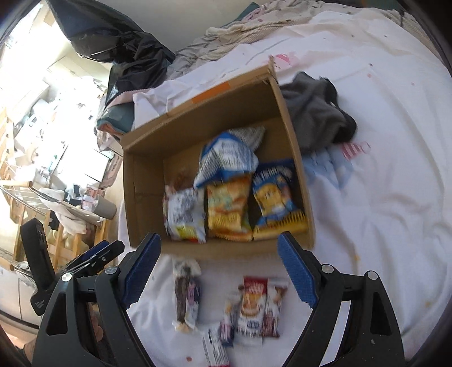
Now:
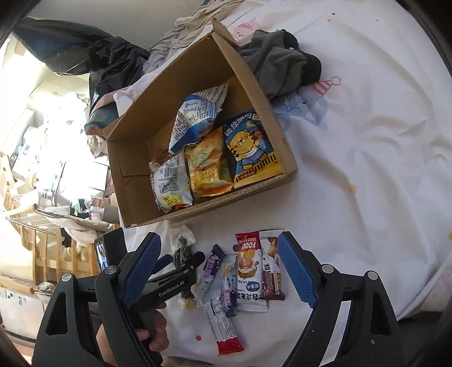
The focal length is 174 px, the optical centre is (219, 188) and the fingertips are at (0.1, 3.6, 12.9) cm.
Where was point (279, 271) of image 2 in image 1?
[279, 315]
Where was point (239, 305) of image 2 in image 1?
[237, 338]
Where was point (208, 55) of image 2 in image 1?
[258, 98]
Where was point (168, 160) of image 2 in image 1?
[187, 190]
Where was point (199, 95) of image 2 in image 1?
[235, 134]
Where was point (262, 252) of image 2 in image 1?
[267, 298]
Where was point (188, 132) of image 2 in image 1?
[219, 174]
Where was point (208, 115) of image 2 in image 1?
[245, 164]
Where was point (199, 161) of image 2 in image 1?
[222, 203]
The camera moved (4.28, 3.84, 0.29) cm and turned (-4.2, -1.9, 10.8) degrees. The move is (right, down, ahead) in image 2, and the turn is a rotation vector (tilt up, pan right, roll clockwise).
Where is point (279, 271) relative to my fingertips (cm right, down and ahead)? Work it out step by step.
In image 1: (279, 315)
Lens distortion: too large to triangulate
Depth by eye ≈ 17.7 cm
Right of the camera ≈ 7.0 cm
Down from the camera ≈ 9.6 cm
From the fingertips = (right, down, depth) - fingertips = (7.0, 9.6, 17.7) - (0.1, 3.6, 12.9) = (6.9, 6.0, 4.8) cm
Is that point where the fingertips would close? no
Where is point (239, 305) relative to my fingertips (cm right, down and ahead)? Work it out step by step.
In image 1: (237, 338)
Lens distortion: too large to triangulate
Depth by eye ≈ 18.4 cm
Right of the camera ≈ 2.7 cm
Down from the camera ≈ 15.0 cm
From the fingertips = (right, down, depth) - fingertips = (2.7, 15.0, 18.4) - (0.1, 3.6, 12.9) = (2.6, 11.4, 5.5) cm
Is that point where the fingertips would close? no
